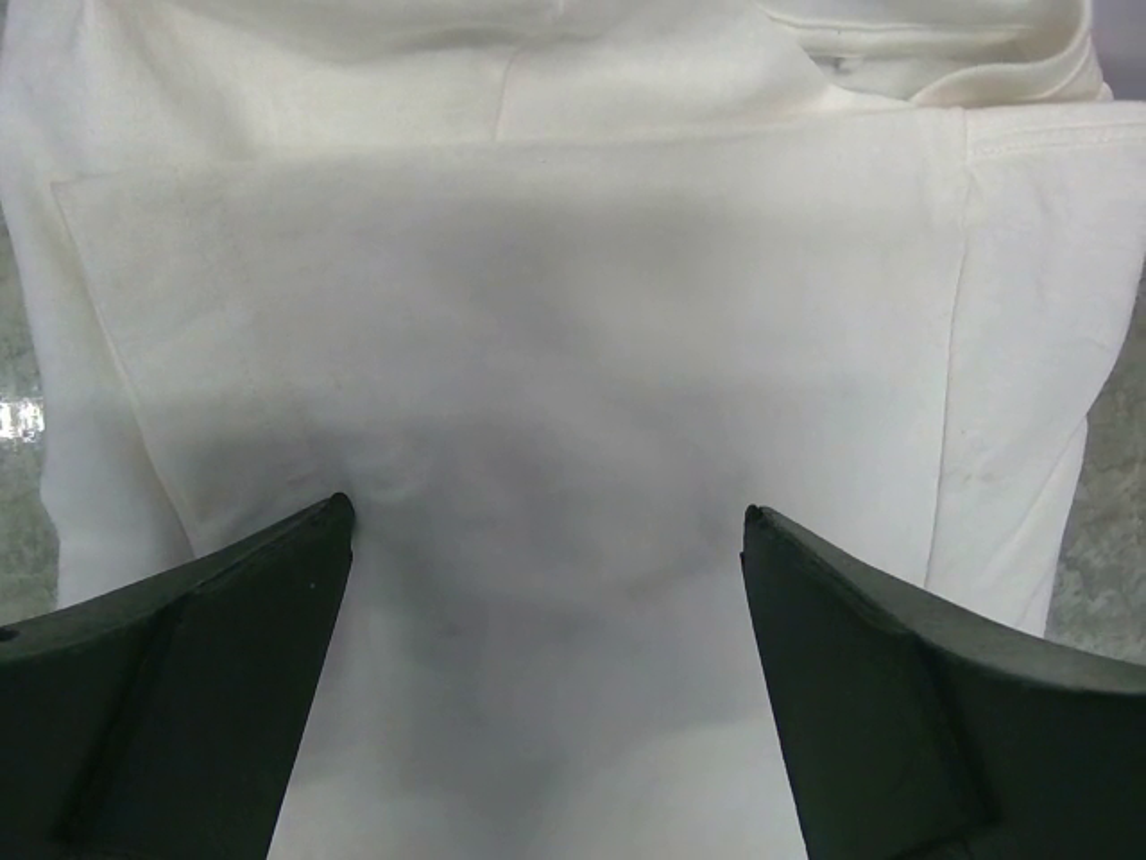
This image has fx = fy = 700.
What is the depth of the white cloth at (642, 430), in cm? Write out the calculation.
Real size: about 24.7 cm
Opposite edges: (49, 430), (1084, 430)
Apparent size = 1084 - 49 = 1035 px
Depth = focal length * real size / apparent size = 700 * 24.7 / 1035 = 16.7 cm
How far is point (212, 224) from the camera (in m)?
0.139
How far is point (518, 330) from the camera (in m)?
0.163
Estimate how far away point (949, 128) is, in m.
0.174
